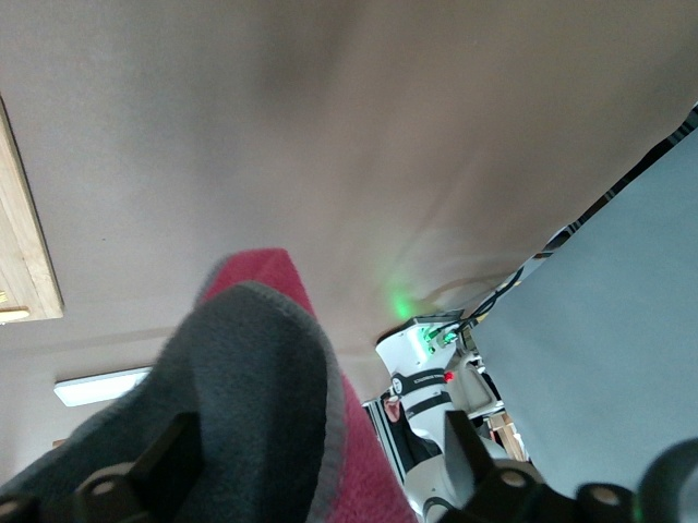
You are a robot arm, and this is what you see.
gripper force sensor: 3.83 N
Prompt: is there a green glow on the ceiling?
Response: yes, there is

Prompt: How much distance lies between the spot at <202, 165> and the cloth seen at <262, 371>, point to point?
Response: Best guess: 33 cm.

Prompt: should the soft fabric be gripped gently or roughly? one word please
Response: gently

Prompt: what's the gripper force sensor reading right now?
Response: 3.83 N

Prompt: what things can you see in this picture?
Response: fabric, a robot arm, a ceiling light, a wooden panel

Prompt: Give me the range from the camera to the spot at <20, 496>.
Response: Approximately 10 cm.

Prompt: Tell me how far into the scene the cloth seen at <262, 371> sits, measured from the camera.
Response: Its depth is about 16 cm.

